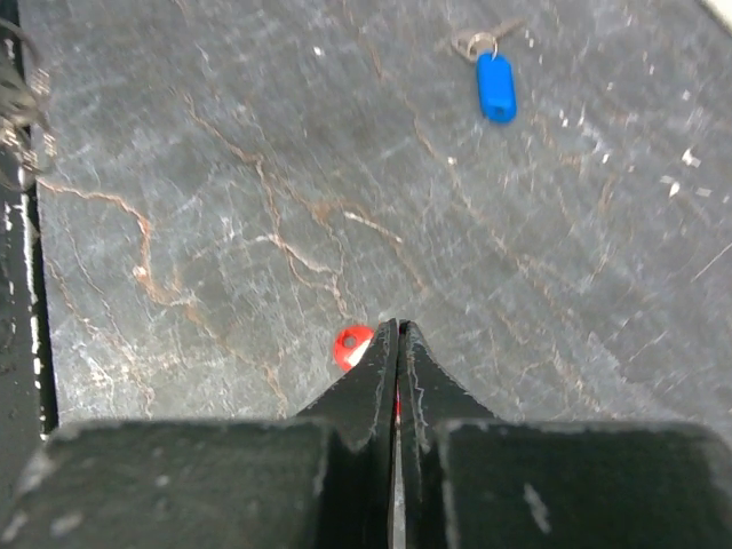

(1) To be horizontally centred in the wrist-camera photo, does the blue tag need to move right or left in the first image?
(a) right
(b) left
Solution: (b)
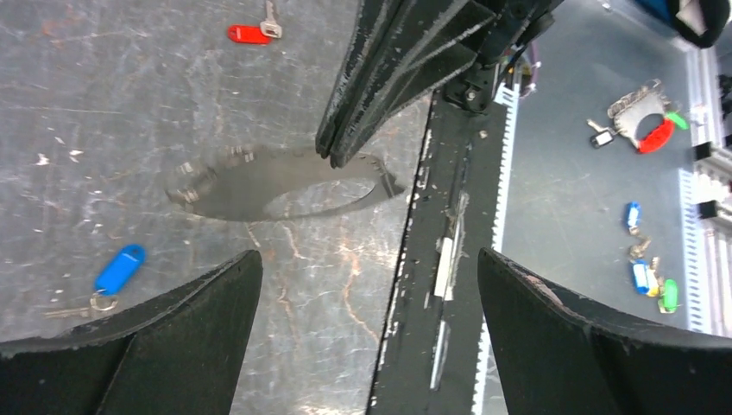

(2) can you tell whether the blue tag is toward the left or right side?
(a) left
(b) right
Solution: (a)
